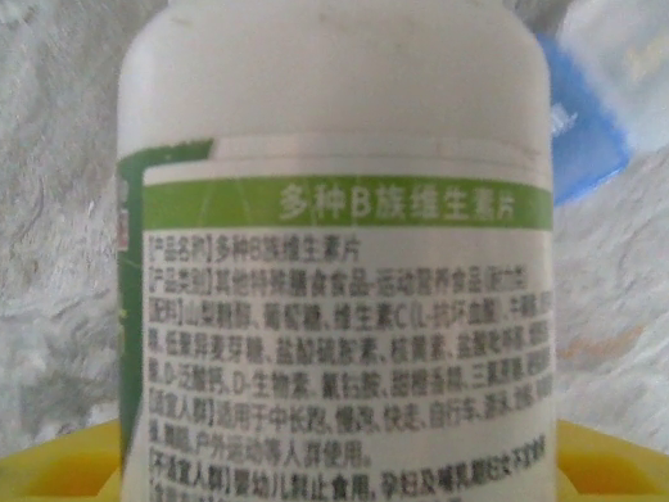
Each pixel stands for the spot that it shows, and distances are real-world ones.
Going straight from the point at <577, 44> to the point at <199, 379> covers 0.141 metres.
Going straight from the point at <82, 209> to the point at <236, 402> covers 0.241 metres.
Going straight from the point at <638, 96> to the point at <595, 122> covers 0.025 metres.
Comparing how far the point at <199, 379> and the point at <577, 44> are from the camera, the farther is the point at <577, 44>.
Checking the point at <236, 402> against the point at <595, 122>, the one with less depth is the point at <236, 402>.
